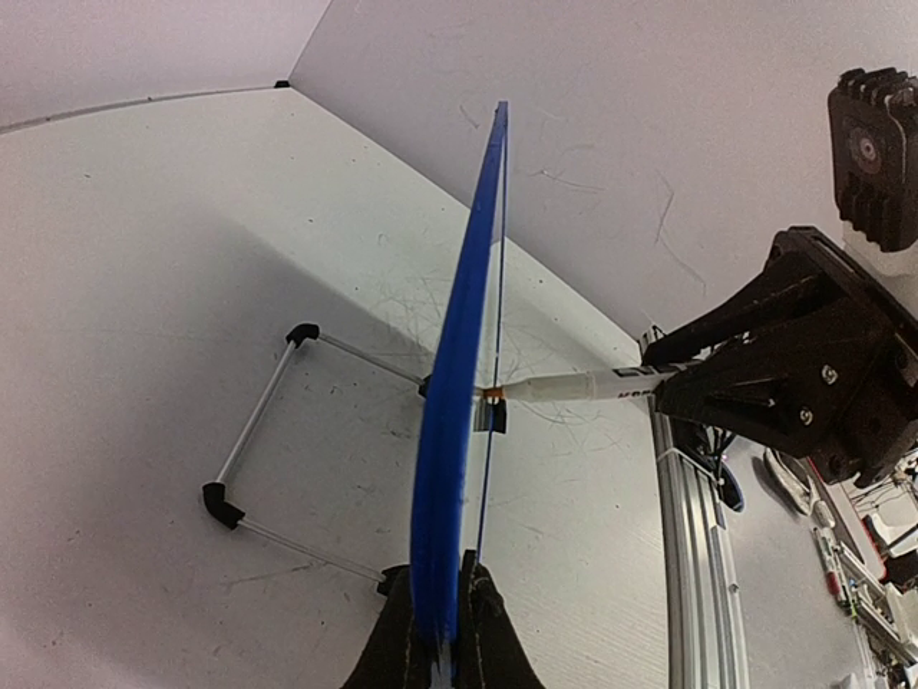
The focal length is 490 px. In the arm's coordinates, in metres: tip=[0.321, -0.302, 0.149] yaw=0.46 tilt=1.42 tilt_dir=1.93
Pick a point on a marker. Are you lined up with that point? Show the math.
Marker: at (583, 385)
Where the gripper would land if lowered vertically: (274, 687)
Error right in the picture ≈ 0.041 m
Error up in the picture ≈ 0.069 m
Picture right, in the arm's axes = (cos(yaw), sin(yaw)) = (cos(0.46), sin(0.46)) = (0.896, 0.444)
Picture up, in the arm's axes = (-sin(yaw), cos(yaw)) = (-0.444, 0.896)
Move = error right * picture right + error up * picture up = 0.041 * (0.896, 0.444) + 0.069 * (-0.444, 0.896) = (0.006, 0.080) m
Goal = tip + move = (0.321, -0.302) + (0.006, 0.080) = (0.327, -0.222) m
Distance to move = sqrt(0.006^2 + 0.080^2) = 0.080 m
Lined up (within 0.02 m)? 0.080 >= 0.02, so no
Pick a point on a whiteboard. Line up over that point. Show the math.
Whiteboard: at (456, 373)
Where the gripper would land if lowered vertically: (274, 687)
Error right in the picture ≈ -0.028 m, ignoring height (the point only appears right of the landing spot because of the viewpoint)
Error up in the picture ≈ 0.003 m
Picture right, in the arm's axes = (cos(yaw), sin(yaw)) = (cos(0.46), sin(0.46)) = (0.896, 0.444)
Picture up, in the arm's axes = (-sin(yaw), cos(yaw)) = (-0.444, 0.896)
Move = error right * picture right + error up * picture up = -0.028 * (0.896, 0.444) + 0.003 * (-0.444, 0.896) = (-0.026, -0.010) m
Goal = tip + move = (0.321, -0.302) + (-0.026, -0.010) = (0.295, -0.312) m
Distance to move = sqrt((-0.026)^2 + (-0.010)^2) = 0.028 m
Lined up before the move (within 0.02 m)? 0.028 >= 0.02, so no
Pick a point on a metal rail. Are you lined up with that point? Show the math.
Metal rail: at (690, 559)
Where the gripper would land if lowered vertically: (274, 687)
Error right in the picture ≈ 0.352 m
Error up in the picture ≈ 0.147 m
Picture right, in the arm's axes = (cos(yaw), sin(yaw)) = (cos(0.46), sin(0.46)) = (0.896, 0.444)
Picture up, in the arm's axes = (-sin(yaw), cos(yaw)) = (-0.444, 0.896)
Move = error right * picture right + error up * picture up = 0.352 * (0.896, 0.444) + 0.147 * (-0.444, 0.896) = (0.250, 0.288) m
Goal = tip + move = (0.321, -0.302) + (0.250, 0.288) = (0.571, -0.014) m
Distance to move = sqrt(0.250^2 + 0.288^2) = 0.381 m
Lined up (within 0.02 m)? 0.381 >= 0.02, so no
